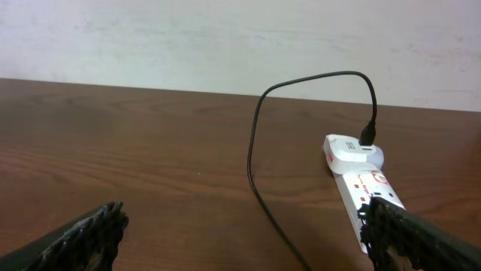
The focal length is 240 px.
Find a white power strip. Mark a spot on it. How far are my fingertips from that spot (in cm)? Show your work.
Where the fingertips would meet: at (237, 224), depth ≈ 9.5 cm
White power strip: at (355, 160), depth ≈ 31.9 cm
Forward = object depth − fingertip depth = 31.9 − 9.5 = 22.4 cm
Right of the fingertips ≈ 15.4 cm
Down from the fingertips ≈ 0.0 cm
Straight-line distance = √(forward² + right² + down²) = √(22.4² + 15.4² + 0.0²) = 27.2 cm
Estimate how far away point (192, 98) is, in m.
0.59
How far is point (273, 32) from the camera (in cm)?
54.1
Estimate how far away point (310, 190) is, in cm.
33.4
